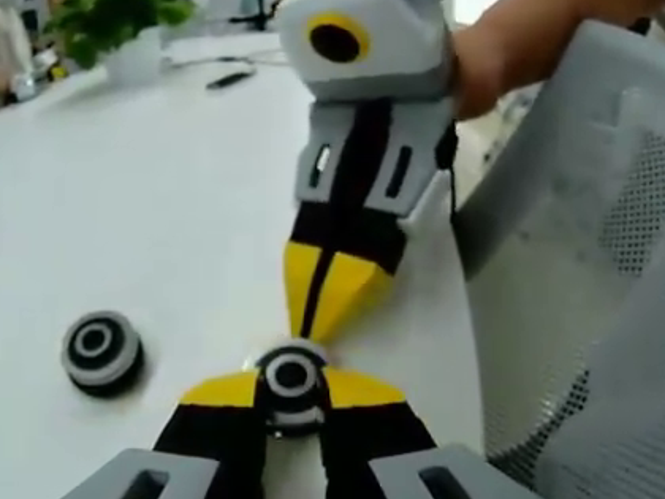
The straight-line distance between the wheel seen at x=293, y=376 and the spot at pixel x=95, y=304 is 126 millimetres.
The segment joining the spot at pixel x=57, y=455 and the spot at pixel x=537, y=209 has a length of 295 millimetres.
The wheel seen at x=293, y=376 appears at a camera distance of 127 millimetres.
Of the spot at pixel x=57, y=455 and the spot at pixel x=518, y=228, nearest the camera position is the spot at pixel x=57, y=455.
